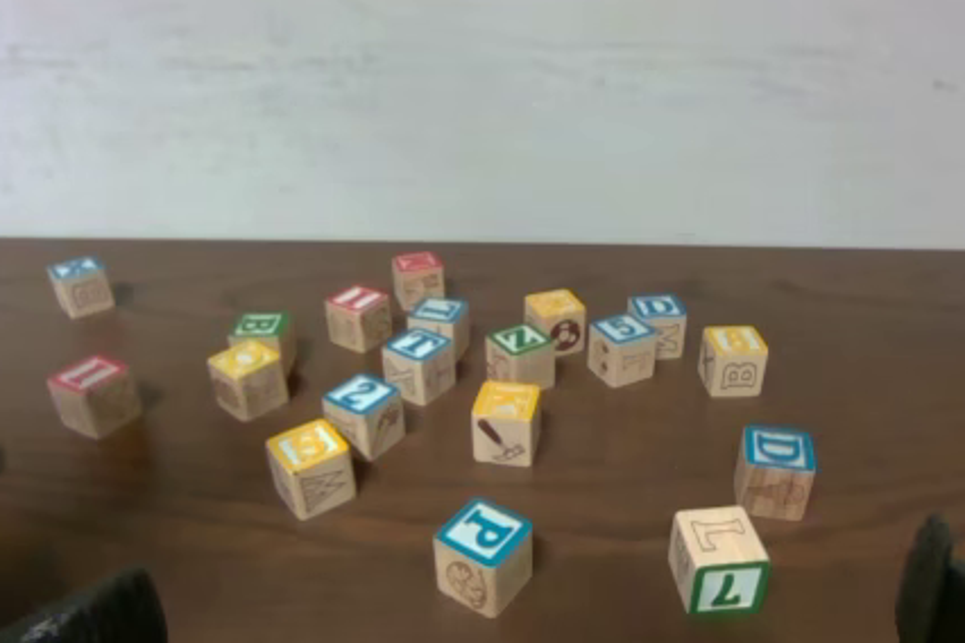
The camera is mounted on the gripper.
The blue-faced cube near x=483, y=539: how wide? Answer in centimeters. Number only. 4.2
